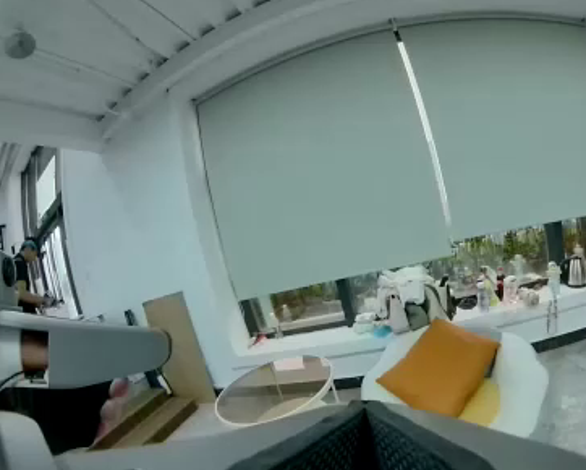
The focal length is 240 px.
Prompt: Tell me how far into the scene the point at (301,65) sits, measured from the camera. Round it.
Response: Approximately 1.82 meters

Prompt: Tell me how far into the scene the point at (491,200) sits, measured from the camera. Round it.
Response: Approximately 1.30 meters

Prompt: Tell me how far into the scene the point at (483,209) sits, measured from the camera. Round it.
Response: Approximately 1.32 meters

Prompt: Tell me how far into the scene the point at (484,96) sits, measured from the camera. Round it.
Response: Approximately 1.30 meters

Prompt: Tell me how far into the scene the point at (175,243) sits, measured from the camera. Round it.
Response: Approximately 2.05 meters

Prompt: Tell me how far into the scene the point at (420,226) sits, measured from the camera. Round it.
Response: Approximately 1.50 meters

